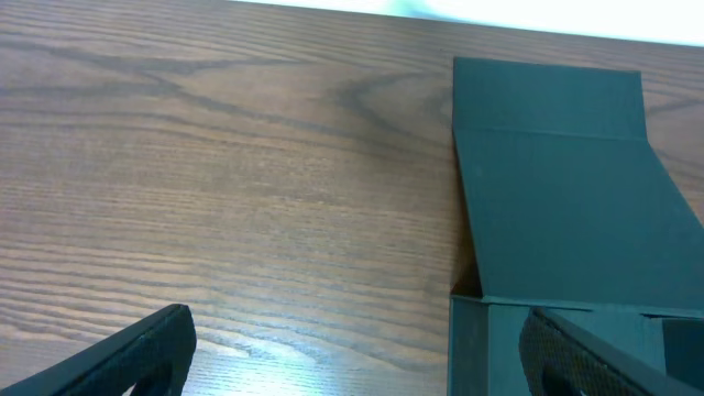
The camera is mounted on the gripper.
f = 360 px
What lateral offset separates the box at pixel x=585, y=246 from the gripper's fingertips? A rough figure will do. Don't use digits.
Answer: Right: eighteen centimetres.
